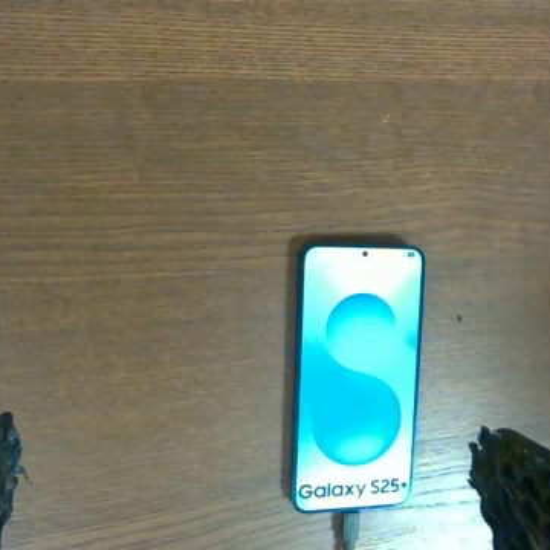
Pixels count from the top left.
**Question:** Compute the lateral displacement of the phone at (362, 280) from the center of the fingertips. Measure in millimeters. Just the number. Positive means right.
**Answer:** +62

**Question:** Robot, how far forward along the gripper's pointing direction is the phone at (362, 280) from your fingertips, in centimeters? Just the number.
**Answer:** 18.7

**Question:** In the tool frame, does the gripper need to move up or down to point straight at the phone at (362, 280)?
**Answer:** down

